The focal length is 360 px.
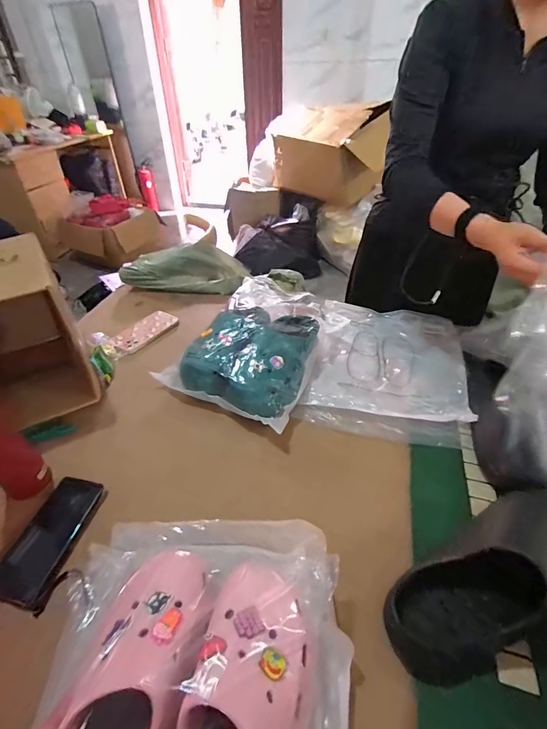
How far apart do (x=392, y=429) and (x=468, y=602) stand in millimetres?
284

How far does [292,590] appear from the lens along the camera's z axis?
37.2 centimetres

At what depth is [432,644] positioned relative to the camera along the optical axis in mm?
404

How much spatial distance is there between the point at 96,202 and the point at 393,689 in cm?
282.4

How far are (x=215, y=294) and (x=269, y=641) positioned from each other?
0.845 m

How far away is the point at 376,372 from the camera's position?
30.21 inches

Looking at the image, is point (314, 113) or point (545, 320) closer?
point (545, 320)

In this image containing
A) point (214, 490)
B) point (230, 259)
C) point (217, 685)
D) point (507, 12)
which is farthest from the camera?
point (230, 259)

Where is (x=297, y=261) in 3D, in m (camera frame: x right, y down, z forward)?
(0.169, -0.729, 2.501)

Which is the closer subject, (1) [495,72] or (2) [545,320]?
(2) [545,320]

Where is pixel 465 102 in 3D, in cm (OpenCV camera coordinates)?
(35.8, -49.1, 66.4)

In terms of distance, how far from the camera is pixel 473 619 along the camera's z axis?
15.60 inches

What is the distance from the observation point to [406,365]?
78.1 cm

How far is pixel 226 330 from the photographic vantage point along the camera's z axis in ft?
2.255

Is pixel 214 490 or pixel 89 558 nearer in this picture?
pixel 89 558

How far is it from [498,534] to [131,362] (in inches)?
28.06

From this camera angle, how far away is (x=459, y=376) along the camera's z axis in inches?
28.65

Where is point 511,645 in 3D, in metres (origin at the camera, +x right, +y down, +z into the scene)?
(0.260, 0.307, 0.396)

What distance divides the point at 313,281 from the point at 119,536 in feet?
6.798

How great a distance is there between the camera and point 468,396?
683mm

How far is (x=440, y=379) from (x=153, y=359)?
2.025ft

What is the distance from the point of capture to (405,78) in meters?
0.648

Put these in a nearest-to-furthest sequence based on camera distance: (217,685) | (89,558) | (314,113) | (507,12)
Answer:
(217,685)
(89,558)
(507,12)
(314,113)
